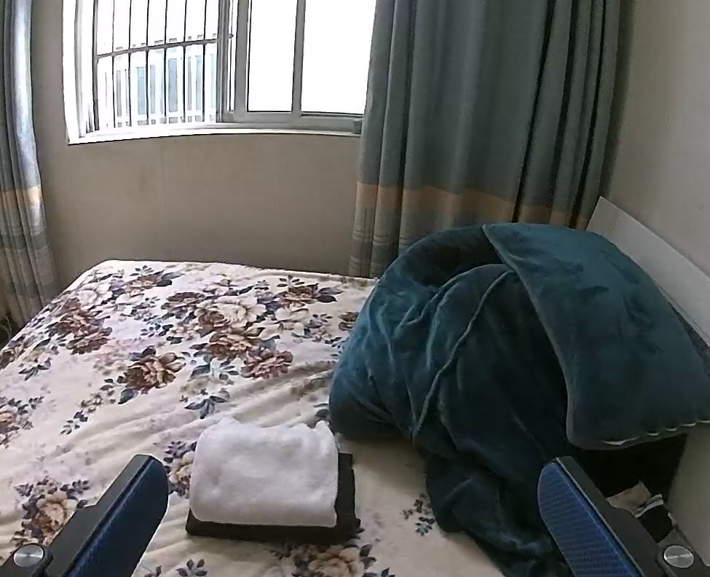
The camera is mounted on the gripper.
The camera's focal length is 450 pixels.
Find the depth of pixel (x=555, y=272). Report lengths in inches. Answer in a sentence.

Relative to the camera, pixel (x=555, y=272) sits at a depth of 33.9 inches.

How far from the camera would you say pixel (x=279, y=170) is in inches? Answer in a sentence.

The scene depth at pixel (x=279, y=170) is 61.5 inches.

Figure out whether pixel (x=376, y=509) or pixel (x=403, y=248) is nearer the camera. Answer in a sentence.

Comparing pixel (x=403, y=248) with pixel (x=376, y=509), the nearer to the camera is pixel (x=376, y=509).

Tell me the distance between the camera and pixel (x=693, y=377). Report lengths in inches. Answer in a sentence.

The z-distance from the camera to pixel (x=693, y=377) is 25.2 inches.

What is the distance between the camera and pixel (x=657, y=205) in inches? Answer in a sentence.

Pixel (x=657, y=205) is at a depth of 40.5 inches.

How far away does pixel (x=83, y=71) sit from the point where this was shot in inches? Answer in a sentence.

The distance between the lens and pixel (x=83, y=71) is 58.7 inches.

